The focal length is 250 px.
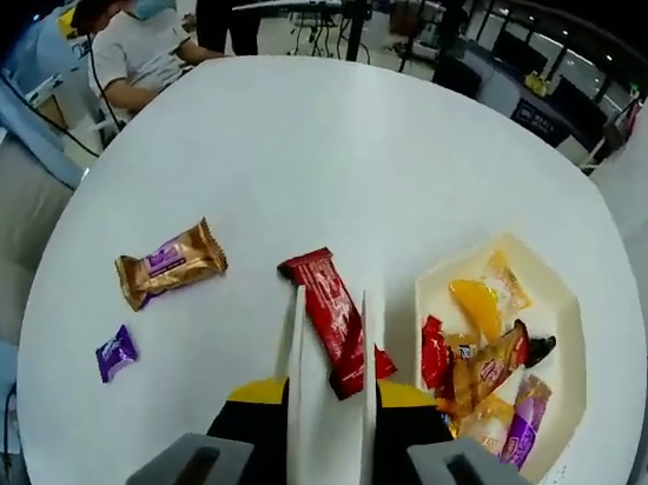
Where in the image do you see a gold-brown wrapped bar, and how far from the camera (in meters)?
(170, 263), 0.138 meters

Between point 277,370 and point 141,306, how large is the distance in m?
0.107

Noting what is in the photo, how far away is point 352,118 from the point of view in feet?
0.916

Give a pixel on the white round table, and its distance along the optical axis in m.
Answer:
(323, 163), 0.226 m

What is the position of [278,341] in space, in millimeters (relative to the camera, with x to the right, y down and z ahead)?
(-28, 60, 141)

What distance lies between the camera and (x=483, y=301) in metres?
0.144

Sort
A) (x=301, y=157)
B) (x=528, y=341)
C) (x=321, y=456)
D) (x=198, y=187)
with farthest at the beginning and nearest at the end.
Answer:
1. (x=301, y=157)
2. (x=198, y=187)
3. (x=528, y=341)
4. (x=321, y=456)

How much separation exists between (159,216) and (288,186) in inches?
4.52

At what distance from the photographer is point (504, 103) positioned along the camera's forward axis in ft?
4.423

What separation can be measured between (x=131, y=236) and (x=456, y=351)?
26.2 cm

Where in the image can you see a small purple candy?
[114,353]

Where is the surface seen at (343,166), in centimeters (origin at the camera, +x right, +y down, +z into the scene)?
(1.8, -7.2, 22.6)

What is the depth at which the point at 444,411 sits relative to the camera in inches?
4.31

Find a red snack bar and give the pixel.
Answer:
[330, 316]

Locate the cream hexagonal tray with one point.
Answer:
(556, 283)

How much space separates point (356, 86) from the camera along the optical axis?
0.340 metres

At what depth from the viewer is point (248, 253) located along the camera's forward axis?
17.0cm

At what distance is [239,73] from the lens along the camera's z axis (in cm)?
34.6

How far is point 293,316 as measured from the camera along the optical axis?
5.93 inches

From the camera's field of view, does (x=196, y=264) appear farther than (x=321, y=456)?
Yes

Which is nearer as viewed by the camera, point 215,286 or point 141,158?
point 215,286

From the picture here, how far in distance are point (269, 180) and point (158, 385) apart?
0.594 ft
